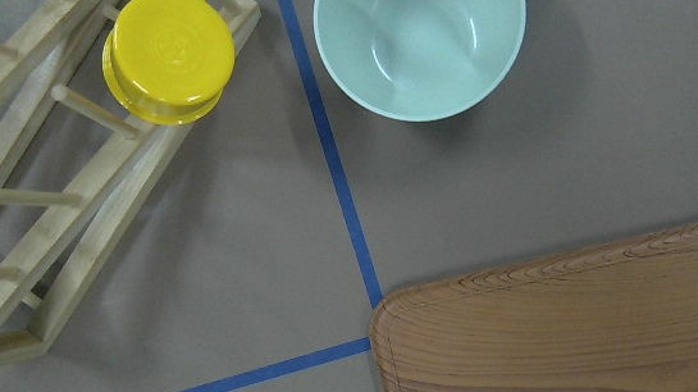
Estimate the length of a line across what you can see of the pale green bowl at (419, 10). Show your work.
Actual span ≈ 13.3 cm
Edge pixels: (314, 23), (524, 23)
Span in the image = 524 - 314 = 210 px
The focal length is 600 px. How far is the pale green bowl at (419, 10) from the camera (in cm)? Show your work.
Distance = focal length * actual span / span in the image = 600 * 13.3 / 210 = 38.0 cm
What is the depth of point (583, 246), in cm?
42.2
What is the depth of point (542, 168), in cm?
42.5
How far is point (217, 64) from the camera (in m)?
0.342
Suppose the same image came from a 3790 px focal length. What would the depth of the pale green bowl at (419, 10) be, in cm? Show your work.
Distance = focal length * actual span / span in the image = 3790 * 13.3 / 210 = 240.0 cm
